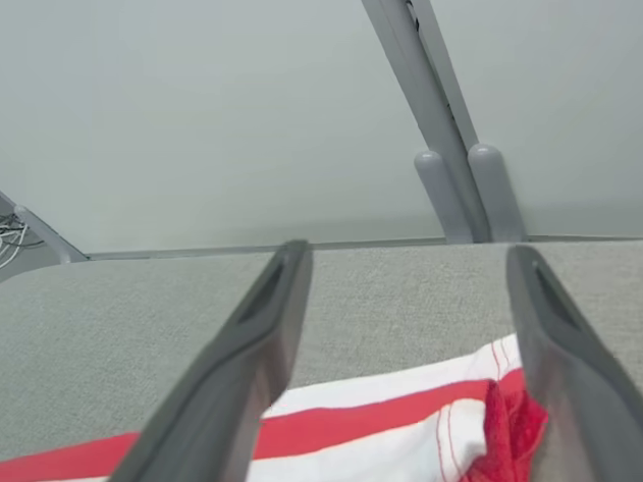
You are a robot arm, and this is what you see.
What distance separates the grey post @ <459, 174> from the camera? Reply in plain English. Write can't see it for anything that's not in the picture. The grey post @ <459, 174> lies at roughly 615 mm from the camera.
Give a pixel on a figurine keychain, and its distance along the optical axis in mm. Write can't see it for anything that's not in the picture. can't see it
